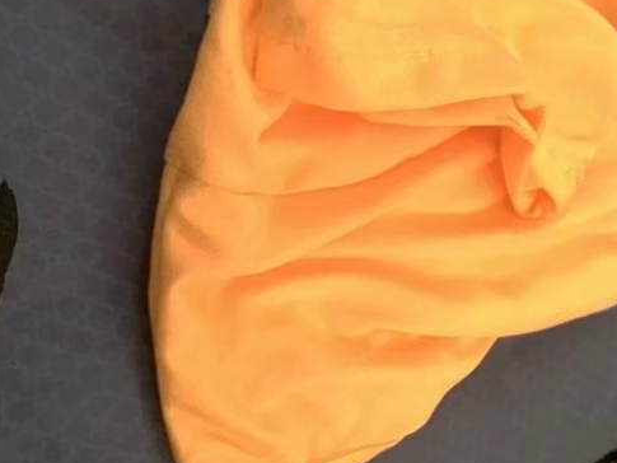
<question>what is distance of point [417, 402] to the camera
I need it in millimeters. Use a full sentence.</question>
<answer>In this image, the depth of point [417, 402] is roughly 267 millimeters.</answer>
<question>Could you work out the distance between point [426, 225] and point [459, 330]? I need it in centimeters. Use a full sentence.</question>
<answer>Between point [426, 225] and point [459, 330], the distance is 3.6 centimeters.</answer>
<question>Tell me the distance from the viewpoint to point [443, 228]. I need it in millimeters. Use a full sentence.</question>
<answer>Along the camera's viewing axis, point [443, 228] is 266 millimeters out.</answer>
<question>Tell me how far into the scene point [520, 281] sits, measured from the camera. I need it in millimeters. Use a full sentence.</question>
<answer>The range from the camera to point [520, 281] is 285 millimeters.</answer>
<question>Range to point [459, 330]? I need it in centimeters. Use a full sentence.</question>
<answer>The depth of point [459, 330] is 26.9 centimeters.</answer>
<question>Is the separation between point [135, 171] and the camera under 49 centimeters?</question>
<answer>yes</answer>
